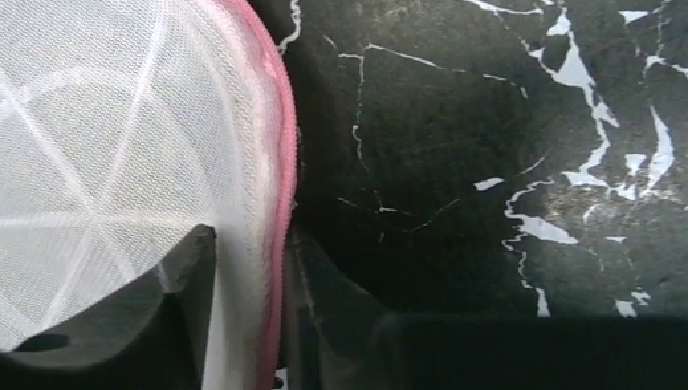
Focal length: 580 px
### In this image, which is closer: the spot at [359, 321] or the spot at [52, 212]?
the spot at [359, 321]

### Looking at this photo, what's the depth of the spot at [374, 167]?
14.8 centimetres

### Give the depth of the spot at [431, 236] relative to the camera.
14.8 centimetres

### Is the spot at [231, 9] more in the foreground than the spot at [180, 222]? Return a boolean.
true

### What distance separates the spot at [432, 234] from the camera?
14.8 centimetres

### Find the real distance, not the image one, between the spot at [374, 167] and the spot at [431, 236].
2.2 centimetres

